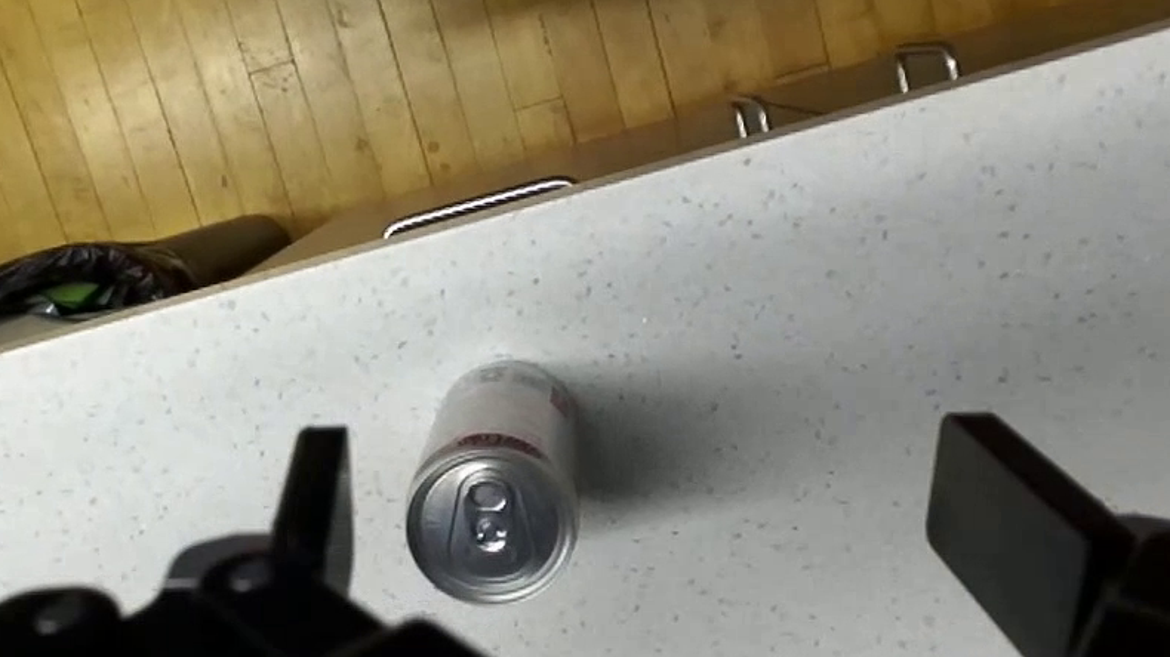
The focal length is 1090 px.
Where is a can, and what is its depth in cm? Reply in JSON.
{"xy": [492, 490], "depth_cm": 34.2}
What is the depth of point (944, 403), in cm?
42.1
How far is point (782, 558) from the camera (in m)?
0.44
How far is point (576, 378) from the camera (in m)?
0.43
